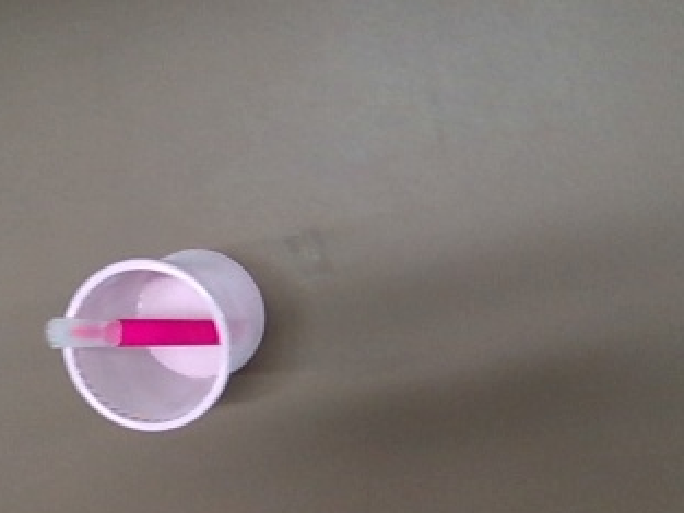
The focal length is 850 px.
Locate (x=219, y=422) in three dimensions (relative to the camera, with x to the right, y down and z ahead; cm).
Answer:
(-7.8, 10.5, 52.6)

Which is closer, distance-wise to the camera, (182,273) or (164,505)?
(182,273)

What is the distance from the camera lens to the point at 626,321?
49.3 cm

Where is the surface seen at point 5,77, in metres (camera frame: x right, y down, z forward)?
(-0.207, -0.110, 0.513)

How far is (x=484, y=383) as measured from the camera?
0.505 metres

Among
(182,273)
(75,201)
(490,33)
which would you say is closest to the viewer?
(182,273)

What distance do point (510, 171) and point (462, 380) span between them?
0.409 feet

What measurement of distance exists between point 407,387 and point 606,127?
18.4 cm

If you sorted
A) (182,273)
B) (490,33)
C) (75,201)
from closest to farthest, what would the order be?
1. (182,273)
2. (490,33)
3. (75,201)

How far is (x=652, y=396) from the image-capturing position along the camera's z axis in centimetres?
49.6

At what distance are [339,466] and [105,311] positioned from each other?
17.4cm

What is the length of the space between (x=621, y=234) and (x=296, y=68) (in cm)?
20.6

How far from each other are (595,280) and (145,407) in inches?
10.31

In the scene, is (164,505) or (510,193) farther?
(164,505)

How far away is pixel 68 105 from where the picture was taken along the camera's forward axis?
1.678 ft

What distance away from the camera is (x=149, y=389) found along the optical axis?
474mm

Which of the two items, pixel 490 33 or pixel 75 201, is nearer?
pixel 490 33

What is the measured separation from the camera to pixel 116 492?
1.770ft

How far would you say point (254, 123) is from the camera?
19.75 inches

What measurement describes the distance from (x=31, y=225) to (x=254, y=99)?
0.163 metres

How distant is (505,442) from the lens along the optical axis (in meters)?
0.508

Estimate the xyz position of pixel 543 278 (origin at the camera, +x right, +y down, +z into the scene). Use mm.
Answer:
(114, 13, 495)

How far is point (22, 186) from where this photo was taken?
521mm
